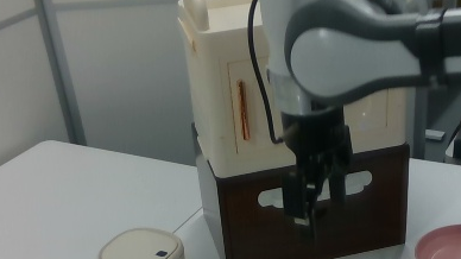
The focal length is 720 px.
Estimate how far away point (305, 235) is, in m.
0.911
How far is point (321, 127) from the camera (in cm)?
83.9
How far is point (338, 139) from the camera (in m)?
0.858
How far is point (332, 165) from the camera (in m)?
0.917
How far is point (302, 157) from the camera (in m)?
0.865
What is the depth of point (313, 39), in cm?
66.1
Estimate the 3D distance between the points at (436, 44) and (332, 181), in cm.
36.2
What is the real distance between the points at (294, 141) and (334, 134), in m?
0.048
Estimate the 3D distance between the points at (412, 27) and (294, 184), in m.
0.273
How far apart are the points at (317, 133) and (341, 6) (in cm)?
20.6
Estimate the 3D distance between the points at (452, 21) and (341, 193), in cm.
38.5
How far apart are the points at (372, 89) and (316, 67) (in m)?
0.056
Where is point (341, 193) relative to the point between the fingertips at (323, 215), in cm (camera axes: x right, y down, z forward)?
2.6, -3.1, 2.1
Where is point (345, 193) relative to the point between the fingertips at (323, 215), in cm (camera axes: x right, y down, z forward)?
3.0, -3.1, 1.9
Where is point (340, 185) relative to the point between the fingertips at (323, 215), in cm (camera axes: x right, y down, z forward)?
2.4, -4.0, 1.5
